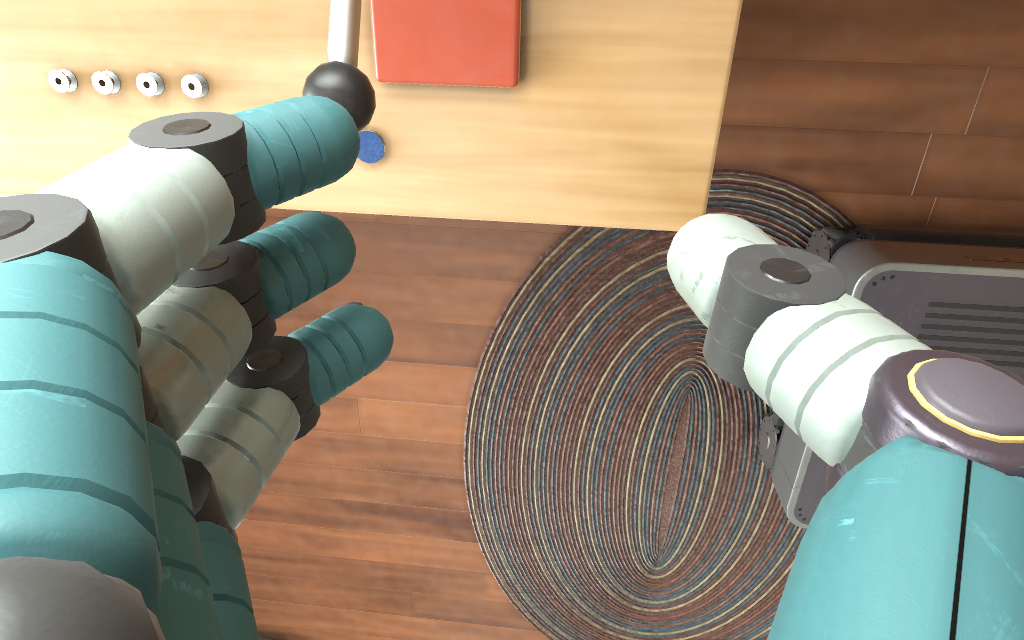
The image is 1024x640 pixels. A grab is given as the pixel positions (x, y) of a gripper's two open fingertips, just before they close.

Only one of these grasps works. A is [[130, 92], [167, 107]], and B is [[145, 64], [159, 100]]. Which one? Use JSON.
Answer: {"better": "B", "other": "slips"}

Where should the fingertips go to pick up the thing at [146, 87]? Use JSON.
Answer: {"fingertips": [[144, 58], [162, 105]]}

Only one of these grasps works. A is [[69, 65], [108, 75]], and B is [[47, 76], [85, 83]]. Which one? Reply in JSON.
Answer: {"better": "B", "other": "finger_hits_object"}

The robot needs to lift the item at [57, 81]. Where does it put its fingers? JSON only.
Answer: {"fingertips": [[56, 57], [75, 102]]}

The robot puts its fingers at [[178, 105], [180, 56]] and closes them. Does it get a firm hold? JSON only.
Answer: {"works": false, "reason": "slips"}

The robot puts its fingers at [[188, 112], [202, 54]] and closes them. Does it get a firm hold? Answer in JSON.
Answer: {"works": true}

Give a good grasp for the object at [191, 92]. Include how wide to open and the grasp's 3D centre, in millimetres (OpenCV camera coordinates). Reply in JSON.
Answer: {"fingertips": [[188, 62], [206, 108]], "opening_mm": 42, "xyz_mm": [-301, -224, 580]}

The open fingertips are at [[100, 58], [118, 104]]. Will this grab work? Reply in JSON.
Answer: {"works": true}

